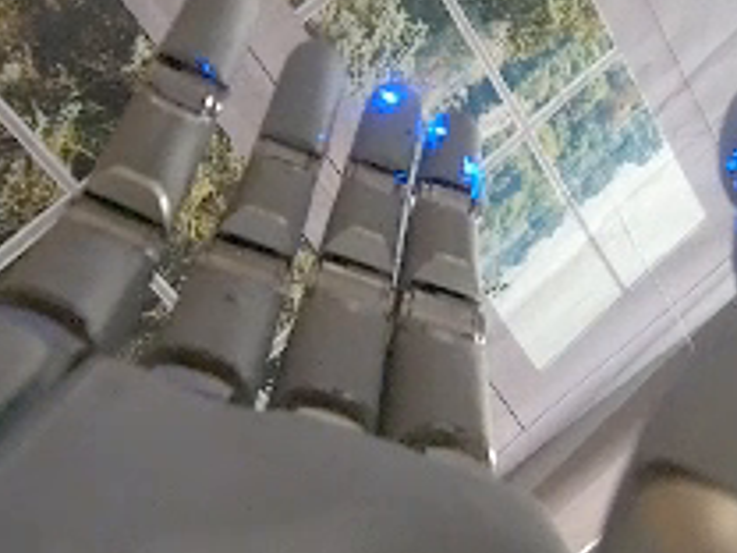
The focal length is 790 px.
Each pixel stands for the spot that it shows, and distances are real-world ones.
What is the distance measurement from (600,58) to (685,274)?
23.3cm

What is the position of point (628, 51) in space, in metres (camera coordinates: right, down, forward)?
(0.248, -0.197, 0.713)

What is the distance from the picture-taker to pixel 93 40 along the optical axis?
23.78 inches

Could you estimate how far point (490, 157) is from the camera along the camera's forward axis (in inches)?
27.89

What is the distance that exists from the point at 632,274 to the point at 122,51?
0.51m

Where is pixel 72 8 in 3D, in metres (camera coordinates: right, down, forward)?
(-0.212, -0.182, 0.595)

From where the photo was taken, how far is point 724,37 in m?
0.73

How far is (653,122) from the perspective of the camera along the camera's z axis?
2.423 feet

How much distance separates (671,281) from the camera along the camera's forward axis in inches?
31.11

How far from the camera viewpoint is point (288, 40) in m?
0.64

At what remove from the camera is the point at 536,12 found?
682 millimetres

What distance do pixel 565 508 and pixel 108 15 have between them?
590 mm

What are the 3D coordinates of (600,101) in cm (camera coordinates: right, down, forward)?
(22.1, -15.4, 71.9)

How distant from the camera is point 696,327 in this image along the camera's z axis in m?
0.81

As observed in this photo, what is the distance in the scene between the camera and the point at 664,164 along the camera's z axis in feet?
2.47
